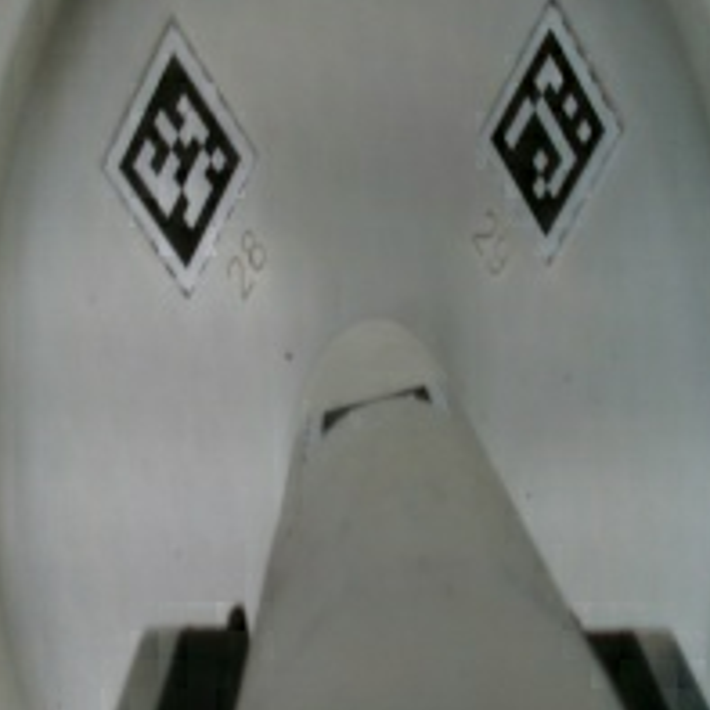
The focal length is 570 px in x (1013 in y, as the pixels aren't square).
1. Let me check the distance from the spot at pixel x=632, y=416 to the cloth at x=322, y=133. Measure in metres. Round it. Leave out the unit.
No cloth in this image.
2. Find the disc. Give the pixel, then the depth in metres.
x=355, y=185, 0.14 meters
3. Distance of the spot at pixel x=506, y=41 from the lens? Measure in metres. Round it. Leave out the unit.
0.14
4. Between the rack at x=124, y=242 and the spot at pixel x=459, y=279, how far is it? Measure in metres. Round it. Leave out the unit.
Rack not found.
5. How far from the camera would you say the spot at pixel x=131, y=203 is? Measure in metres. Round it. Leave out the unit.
0.14
